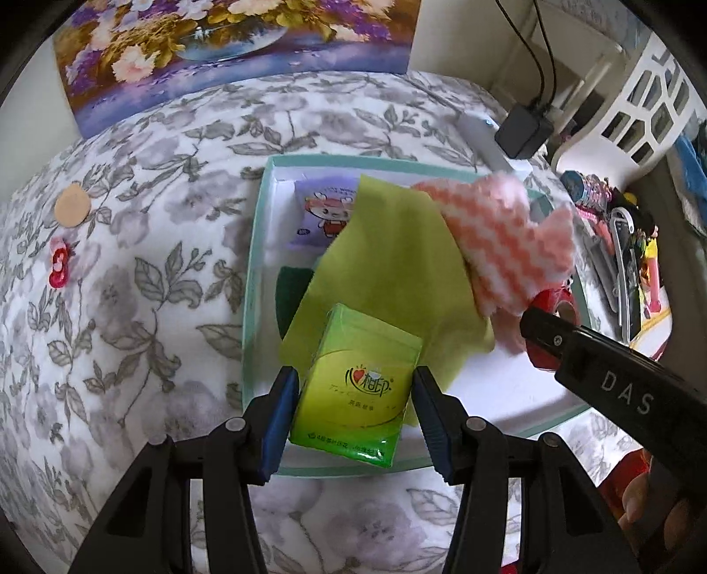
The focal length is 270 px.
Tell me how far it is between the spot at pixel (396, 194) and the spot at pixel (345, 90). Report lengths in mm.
282 mm

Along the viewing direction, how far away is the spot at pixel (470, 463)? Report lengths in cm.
6.1 cm

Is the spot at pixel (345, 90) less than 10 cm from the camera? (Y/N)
N

